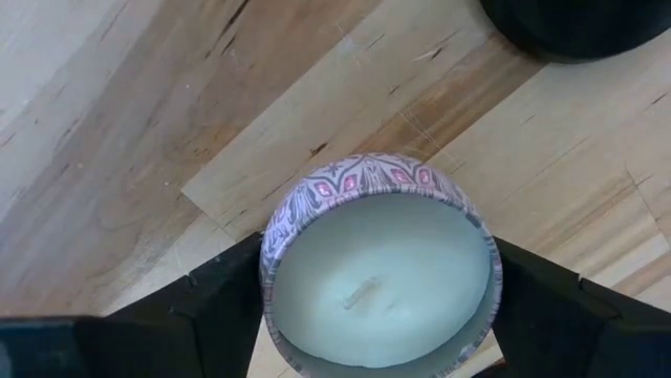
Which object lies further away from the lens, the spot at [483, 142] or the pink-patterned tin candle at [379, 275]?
The spot at [483, 142]

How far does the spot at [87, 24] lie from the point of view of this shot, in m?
0.087 m

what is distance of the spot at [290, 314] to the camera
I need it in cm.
8.8 cm

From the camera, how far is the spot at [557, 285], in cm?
6.9 cm

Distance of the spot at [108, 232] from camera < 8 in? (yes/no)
Yes

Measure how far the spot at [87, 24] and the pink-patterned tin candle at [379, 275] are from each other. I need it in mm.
99 mm

